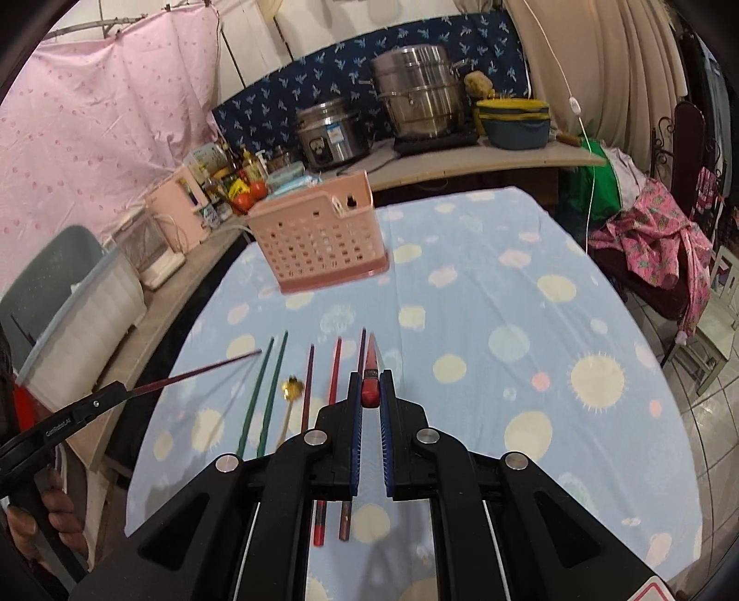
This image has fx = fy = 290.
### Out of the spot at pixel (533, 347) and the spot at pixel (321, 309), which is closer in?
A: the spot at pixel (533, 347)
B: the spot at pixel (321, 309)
A: the spot at pixel (533, 347)

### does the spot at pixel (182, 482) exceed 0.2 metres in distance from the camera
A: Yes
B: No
A: Yes

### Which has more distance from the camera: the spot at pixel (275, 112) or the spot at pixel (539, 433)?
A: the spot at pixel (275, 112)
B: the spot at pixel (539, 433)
A: the spot at pixel (275, 112)

